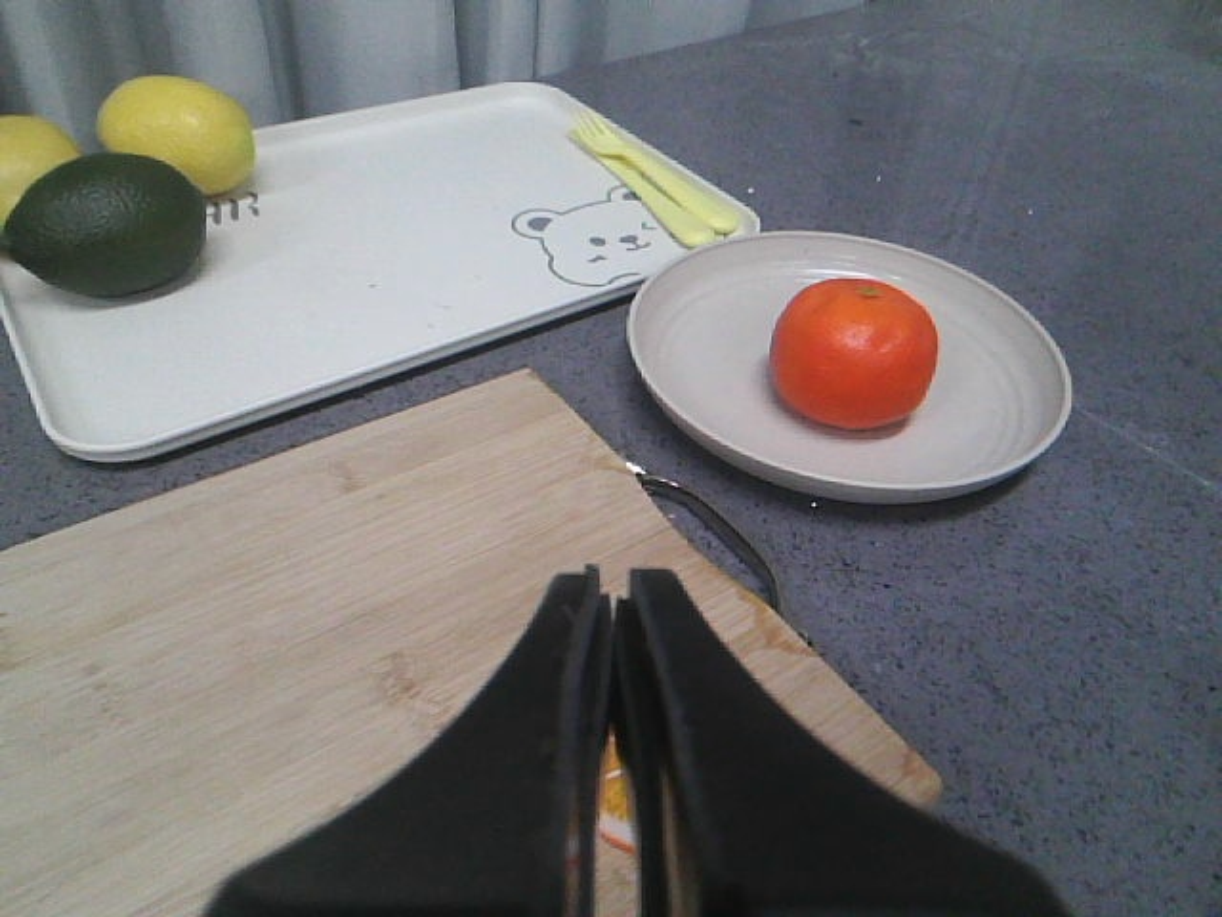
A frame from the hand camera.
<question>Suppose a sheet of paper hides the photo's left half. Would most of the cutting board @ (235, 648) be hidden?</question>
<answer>yes</answer>
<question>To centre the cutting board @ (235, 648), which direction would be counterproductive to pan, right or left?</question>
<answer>right</answer>
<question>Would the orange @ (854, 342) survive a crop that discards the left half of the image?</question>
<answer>yes</answer>
